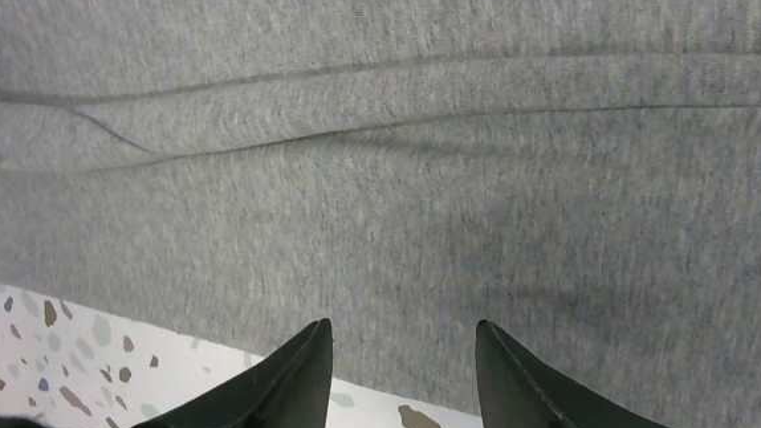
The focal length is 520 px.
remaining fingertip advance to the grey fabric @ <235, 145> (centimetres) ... 9
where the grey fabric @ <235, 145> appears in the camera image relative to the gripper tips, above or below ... above
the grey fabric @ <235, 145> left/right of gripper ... left
